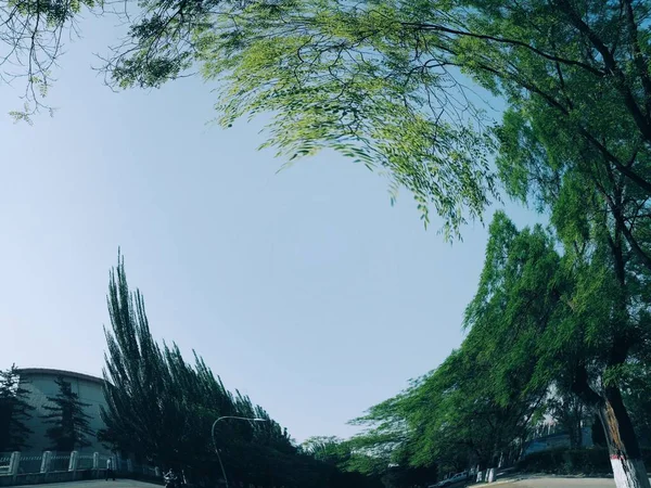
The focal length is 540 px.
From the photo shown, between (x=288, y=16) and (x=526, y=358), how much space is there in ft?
39.1

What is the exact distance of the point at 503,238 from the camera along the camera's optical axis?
68.6 feet

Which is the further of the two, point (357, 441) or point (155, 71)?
point (357, 441)

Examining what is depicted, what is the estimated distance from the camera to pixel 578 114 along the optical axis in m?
9.41

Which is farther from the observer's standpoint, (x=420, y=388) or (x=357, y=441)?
(x=357, y=441)

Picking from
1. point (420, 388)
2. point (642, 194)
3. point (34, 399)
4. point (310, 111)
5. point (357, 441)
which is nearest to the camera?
point (310, 111)

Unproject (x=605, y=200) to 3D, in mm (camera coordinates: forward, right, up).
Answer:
(12477, 6428, 1007)

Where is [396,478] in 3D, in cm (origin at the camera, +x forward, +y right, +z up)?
(5012, 654, -2163)

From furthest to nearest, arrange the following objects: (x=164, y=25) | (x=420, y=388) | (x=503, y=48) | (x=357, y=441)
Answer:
1. (x=357, y=441)
2. (x=420, y=388)
3. (x=503, y=48)
4. (x=164, y=25)

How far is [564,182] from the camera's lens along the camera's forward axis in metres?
12.4

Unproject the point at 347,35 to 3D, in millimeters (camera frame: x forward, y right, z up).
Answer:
(8008, 327, 3072)

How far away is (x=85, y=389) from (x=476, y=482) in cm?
3444

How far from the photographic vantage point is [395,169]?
8.30m

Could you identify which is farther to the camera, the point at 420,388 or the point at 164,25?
the point at 420,388

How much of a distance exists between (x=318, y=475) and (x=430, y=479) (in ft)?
43.6

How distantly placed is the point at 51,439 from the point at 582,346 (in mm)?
43342

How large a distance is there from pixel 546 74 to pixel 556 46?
2.27 feet

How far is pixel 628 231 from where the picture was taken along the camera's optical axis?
39.7ft

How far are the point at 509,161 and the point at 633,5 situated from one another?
11.7 ft

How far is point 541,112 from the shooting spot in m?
10.2

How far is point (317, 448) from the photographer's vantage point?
65.7 meters

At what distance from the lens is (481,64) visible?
9.19 meters

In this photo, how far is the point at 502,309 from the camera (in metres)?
19.7
